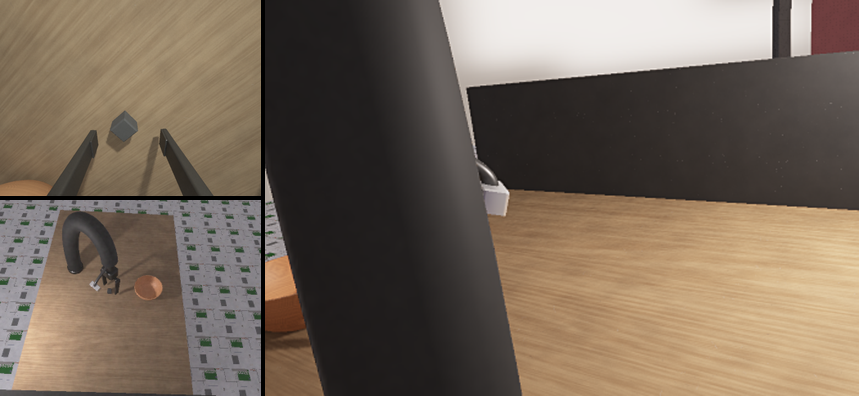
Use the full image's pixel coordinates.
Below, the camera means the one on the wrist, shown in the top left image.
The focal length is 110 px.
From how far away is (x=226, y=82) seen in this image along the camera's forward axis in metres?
0.134

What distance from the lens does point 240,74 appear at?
0.429 ft

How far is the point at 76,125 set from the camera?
0.490 ft

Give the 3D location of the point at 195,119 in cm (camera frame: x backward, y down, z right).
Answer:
(-14.9, 2.9, 8.8)

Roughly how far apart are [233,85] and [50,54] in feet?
0.707

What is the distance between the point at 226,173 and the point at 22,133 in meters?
0.316

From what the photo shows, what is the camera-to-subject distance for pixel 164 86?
5.27 inches

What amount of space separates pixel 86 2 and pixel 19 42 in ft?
0.270

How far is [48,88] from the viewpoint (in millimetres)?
133

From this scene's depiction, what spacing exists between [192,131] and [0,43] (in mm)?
250

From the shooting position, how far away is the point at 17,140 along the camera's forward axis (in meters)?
0.156

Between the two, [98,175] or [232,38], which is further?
[98,175]

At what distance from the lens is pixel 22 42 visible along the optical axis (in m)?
0.117

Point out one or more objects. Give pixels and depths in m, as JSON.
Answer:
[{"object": "block", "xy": [124, 126], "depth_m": 0.124}]

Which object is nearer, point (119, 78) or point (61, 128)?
point (119, 78)

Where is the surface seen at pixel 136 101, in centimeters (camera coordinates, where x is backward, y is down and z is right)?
(-14.0, 0.4, 0.8)

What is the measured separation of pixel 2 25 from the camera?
0.112 metres
